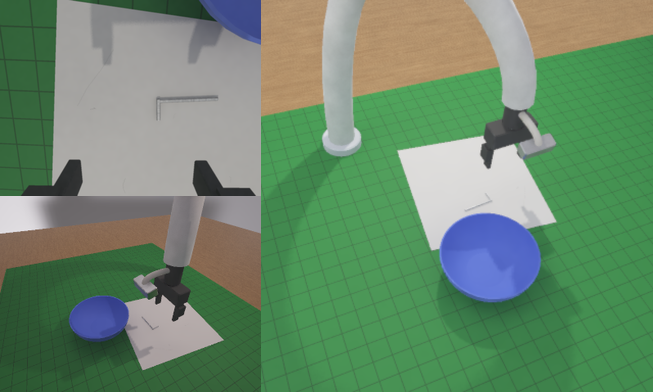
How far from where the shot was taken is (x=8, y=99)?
224 mm

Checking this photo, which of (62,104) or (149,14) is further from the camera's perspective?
(62,104)

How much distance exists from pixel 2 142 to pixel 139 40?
8.36 inches

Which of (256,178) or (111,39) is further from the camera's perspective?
(256,178)

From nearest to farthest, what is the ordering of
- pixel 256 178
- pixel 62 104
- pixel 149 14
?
pixel 149 14
pixel 62 104
pixel 256 178

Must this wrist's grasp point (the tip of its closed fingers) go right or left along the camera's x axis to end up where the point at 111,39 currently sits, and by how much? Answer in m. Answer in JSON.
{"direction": "left", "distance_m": 0.024}

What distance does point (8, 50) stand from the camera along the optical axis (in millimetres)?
209

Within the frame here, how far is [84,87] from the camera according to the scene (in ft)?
0.711

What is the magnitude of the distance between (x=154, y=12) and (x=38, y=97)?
16.3 centimetres

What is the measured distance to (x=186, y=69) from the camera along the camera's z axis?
0.208m

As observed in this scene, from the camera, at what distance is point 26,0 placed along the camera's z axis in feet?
0.637

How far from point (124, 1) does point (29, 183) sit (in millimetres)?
259

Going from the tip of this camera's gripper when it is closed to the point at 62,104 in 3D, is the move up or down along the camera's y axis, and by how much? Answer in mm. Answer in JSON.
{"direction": "up", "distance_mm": 42}

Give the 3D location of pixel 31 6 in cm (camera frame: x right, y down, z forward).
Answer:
(-10.2, -9.5, 19.6)

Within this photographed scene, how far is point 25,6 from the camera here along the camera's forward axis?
0.196 meters

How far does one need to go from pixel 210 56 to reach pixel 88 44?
132mm

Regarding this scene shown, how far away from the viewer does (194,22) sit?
0.195 m

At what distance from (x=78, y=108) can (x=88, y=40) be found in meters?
0.078

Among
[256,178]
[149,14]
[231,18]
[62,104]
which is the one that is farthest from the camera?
[256,178]

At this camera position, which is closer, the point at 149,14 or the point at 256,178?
the point at 149,14

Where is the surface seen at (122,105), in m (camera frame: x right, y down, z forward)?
(-0.009, 0.008, 0.221)

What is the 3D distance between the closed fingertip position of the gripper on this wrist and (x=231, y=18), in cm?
15.3

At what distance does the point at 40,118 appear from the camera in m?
0.230

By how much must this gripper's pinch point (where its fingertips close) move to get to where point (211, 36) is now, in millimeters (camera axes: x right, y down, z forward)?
(81, -113, 74)

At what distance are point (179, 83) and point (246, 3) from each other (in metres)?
0.098

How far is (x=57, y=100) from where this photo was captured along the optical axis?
222 mm

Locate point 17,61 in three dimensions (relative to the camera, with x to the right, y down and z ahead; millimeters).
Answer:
(-127, -41, 212)
